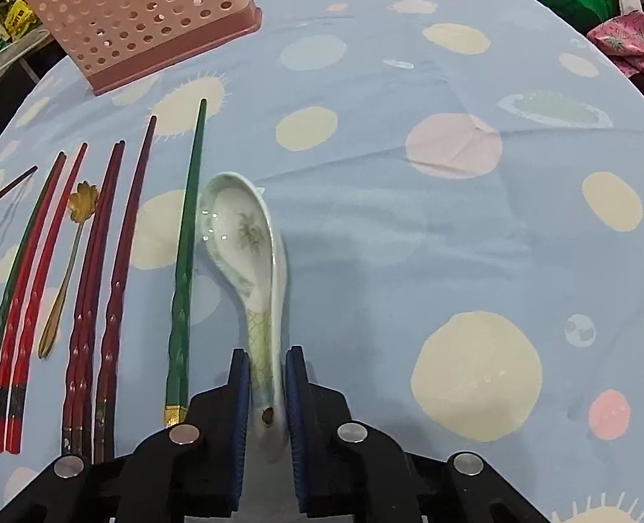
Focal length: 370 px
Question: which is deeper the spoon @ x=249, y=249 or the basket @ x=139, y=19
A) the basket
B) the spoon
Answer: A)

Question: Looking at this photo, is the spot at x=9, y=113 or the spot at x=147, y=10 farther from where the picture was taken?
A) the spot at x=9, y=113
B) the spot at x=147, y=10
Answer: A)

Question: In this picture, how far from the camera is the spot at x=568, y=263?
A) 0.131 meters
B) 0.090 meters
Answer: A)

